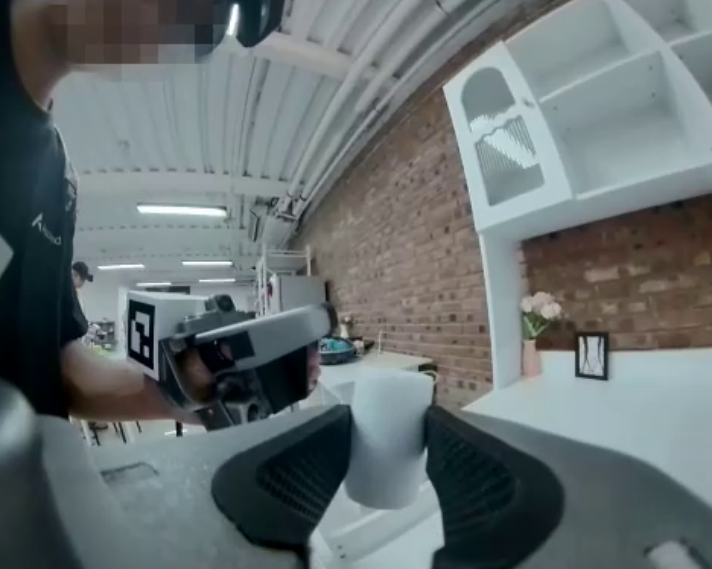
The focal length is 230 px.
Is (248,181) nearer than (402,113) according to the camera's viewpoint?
No

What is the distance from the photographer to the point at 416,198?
140.7cm

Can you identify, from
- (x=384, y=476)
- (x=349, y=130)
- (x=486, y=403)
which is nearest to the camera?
(x=384, y=476)

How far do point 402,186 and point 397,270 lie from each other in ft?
1.96

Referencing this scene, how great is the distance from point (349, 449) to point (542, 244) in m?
1.01

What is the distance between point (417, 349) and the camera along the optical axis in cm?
142.5

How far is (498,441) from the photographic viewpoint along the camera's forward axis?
2.34 inches

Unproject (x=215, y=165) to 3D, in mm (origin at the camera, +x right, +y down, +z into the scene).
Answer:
(-1775, -1459, 2518)

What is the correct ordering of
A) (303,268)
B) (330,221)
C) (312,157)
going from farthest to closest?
(303,268)
(330,221)
(312,157)

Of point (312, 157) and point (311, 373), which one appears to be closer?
point (311, 373)

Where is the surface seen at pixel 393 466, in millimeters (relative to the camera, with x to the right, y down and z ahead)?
(15, 88, 93)

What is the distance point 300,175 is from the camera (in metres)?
2.32

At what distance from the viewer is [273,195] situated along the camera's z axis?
3085 mm

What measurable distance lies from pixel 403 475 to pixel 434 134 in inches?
63.43

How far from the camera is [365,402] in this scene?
10.1 centimetres

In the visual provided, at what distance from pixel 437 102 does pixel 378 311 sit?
155.7 centimetres

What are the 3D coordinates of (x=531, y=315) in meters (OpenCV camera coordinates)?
(0.609, 0.110, 0.660)

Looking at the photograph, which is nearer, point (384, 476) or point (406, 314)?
point (384, 476)

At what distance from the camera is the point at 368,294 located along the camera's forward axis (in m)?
1.95

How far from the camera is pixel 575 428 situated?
315 millimetres

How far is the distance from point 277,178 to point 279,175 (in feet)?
0.28

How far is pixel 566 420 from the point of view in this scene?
1.160 ft

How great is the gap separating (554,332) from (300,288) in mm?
2316
